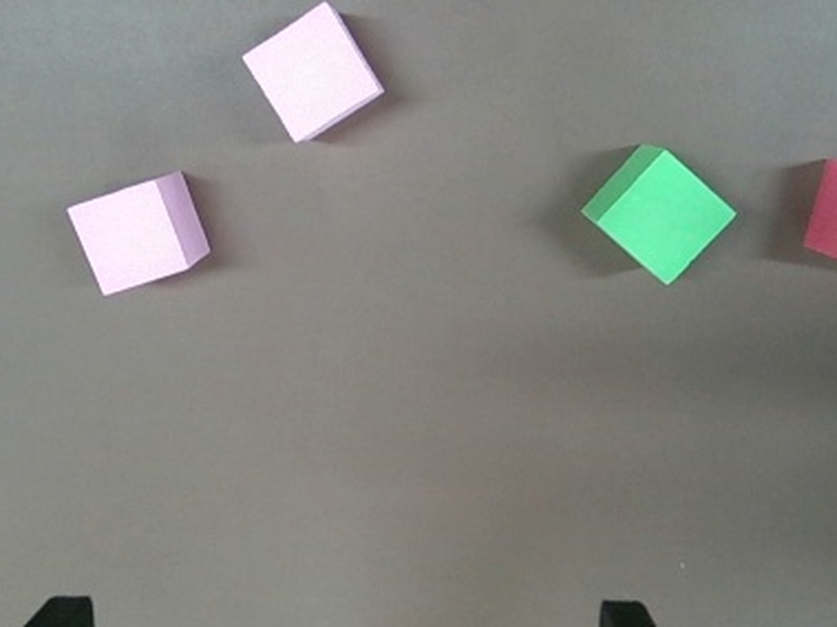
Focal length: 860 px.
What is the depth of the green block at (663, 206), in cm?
51.3
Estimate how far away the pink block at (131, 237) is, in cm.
55.9
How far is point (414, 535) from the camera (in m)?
0.656
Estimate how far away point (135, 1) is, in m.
0.563
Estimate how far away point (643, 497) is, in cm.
64.0
